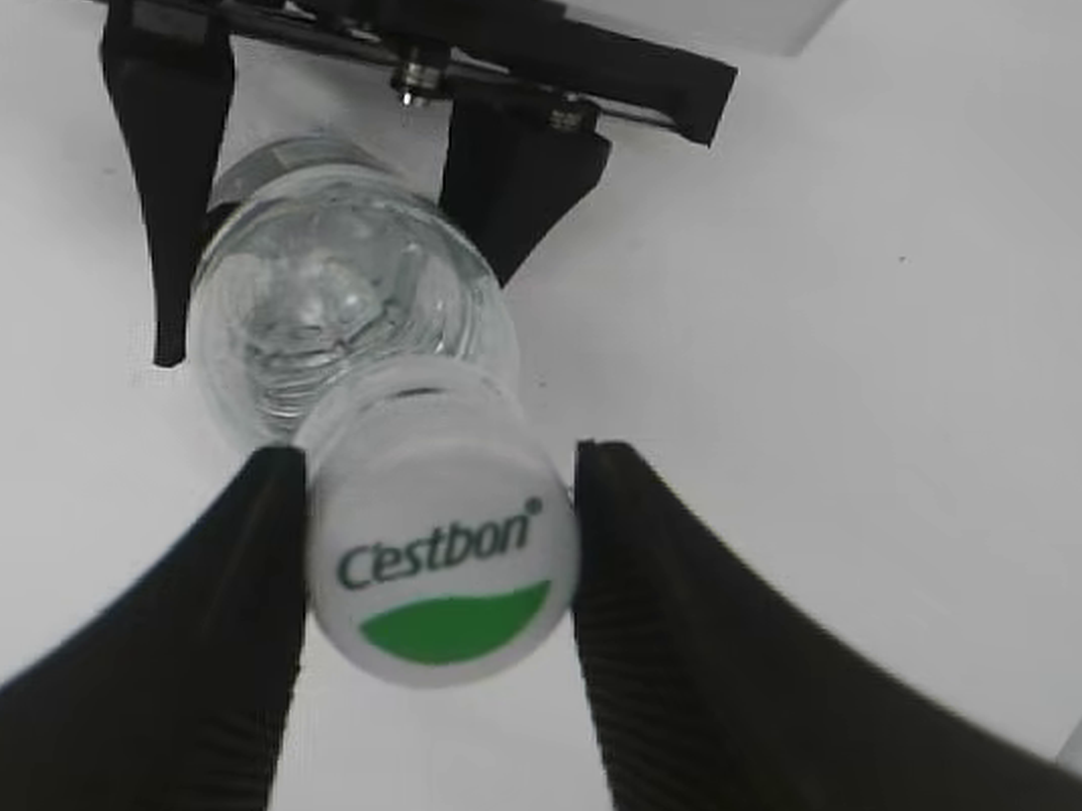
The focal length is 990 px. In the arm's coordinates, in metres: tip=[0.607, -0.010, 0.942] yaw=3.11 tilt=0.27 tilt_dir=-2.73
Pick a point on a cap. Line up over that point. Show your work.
Cap: pixel (439, 569)
Spot straight below the gripper: (444, 525)
Offset right in the picture: about -0.004 m
Offset up in the picture: about 0.004 m
Picture right, in the arm's axes = (cos(yaw), sin(yaw)) = (cos(3.11), sin(3.11)) = (-1.000, 0.032)
Picture up, in the arm's axes = (-sin(yaw), cos(yaw)) = (-0.032, -1.000)
Move = offset right * picture right + offset up * picture up = -0.004 * (-1.000, 0.032) + 0.004 * (-0.032, -1.000) = (0.004, -0.004) m
Goal = tip + move = (0.607, -0.010) + (0.004, -0.004) = (0.611, -0.014) m
Length of the move = sqrt(0.004^2 + (-0.004)^2) = 0.006 m
Lined up already (within 0.02 m)? 0.006 < 0.02, so yes
